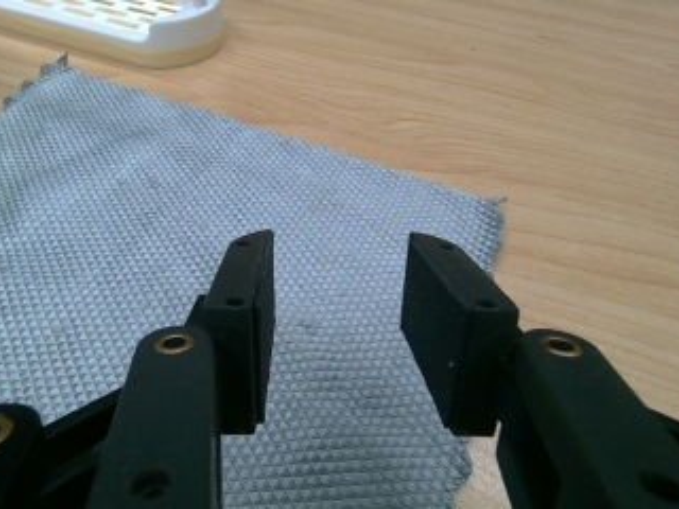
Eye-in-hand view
Prompt: Measure point (590,109) to point (124,189), straight line. Report lengths in mm.
Response: Best guess: 241 millimetres.

Prompt: Depth of point (603,196) from the viewer in mm?
Response: Depth: 213 millimetres.

Prompt: please estimate depth for point (39,208)
Report lengths in mm.
Response: Looks like 171 millimetres.

Prompt: depth check: point (215,327) vs point (590,109), which is farther
Response: My answer is point (590,109).

